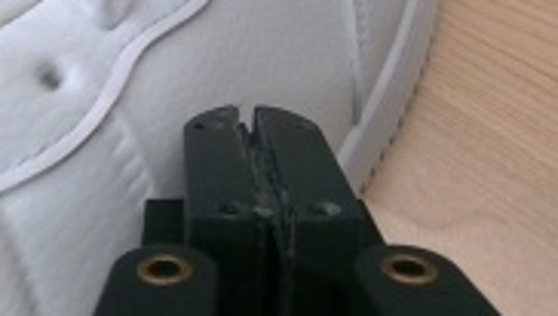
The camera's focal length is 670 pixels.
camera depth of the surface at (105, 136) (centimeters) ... 9.2
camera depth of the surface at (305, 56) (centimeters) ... 13.7
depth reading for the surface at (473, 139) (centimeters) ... 18.2
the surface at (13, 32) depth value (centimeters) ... 9.0
